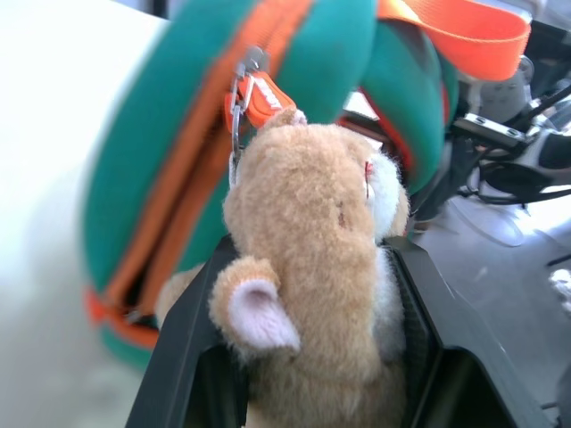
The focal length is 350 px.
Along the viewing direction, how far away is the spot at (x=311, y=163)?
A. 68 millimeters B. 44 millimeters
A
the spot at (x=387, y=128) or the spot at (x=393, y=246) nearer to camera
A. the spot at (x=393, y=246) B. the spot at (x=387, y=128)
A
From the camera, how far is the spot at (x=333, y=218)?
A. 46 millimeters B. 66 millimeters
B
Please give distance of the spot at (x=311, y=163) from the spot at (x=393, y=246).
A. 27 millimeters B. 78 millimeters C. 46 millimeters D. 15 millimeters
A
Camera-to-spot at (x=422, y=277) range?
A. 119 millimeters B. 376 millimeters C. 67 millimeters D. 212 millimeters
C
Estimate the camera's range to the spot at (x=384, y=309).
A. 139 millimeters B. 65 millimeters
B
Along the viewing direction, how far away is the spot at (x=261, y=378)?
A. 147 millimeters B. 222 millimeters C. 97 millimeters D. 64 millimeters
D
